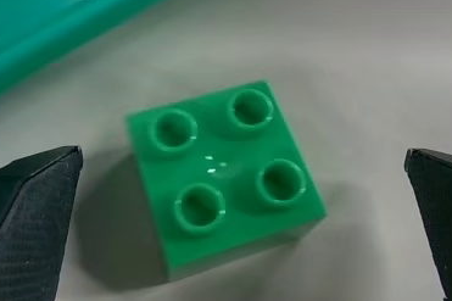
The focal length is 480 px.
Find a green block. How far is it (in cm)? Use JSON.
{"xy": [230, 188], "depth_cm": 9.8}
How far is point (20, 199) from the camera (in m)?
0.071
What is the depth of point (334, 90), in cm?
13.1
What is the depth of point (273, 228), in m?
0.095
